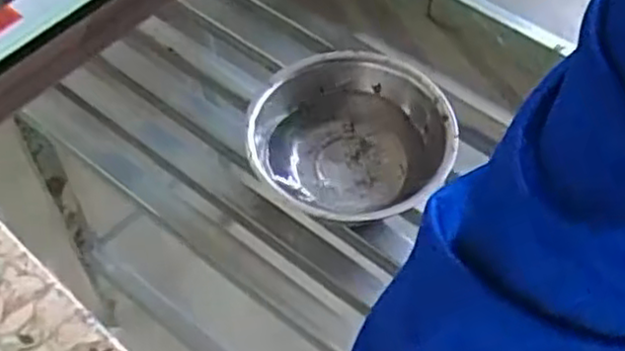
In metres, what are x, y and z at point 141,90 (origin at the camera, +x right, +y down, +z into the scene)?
(-0.190, -0.095, 0.824)

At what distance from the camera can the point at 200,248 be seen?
2.379ft

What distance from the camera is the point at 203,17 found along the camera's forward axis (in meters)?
0.874

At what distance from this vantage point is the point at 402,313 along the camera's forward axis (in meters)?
0.308

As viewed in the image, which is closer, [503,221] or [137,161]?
[503,221]

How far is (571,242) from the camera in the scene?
25.7cm

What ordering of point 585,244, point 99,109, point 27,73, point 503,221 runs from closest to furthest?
point 585,244 → point 503,221 → point 27,73 → point 99,109

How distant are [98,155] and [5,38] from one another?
0.157 m

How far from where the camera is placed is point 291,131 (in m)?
0.747

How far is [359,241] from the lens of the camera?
721mm

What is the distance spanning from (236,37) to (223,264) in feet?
0.955

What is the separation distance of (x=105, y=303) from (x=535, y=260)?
116.6 cm

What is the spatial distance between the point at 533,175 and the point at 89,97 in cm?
63.0

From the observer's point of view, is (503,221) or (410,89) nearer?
(503,221)

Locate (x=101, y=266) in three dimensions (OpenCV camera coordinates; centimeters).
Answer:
(-32.6, 13.9, 116.1)

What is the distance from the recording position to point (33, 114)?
0.772 meters

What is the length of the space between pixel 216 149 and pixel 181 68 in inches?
5.30

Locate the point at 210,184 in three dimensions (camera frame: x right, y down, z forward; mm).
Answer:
(-103, 9, 755)

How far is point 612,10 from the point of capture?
0.276m

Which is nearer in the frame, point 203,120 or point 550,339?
point 550,339

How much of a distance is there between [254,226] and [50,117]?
245mm

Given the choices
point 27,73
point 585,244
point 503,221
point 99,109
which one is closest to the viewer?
point 585,244

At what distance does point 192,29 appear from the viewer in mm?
866
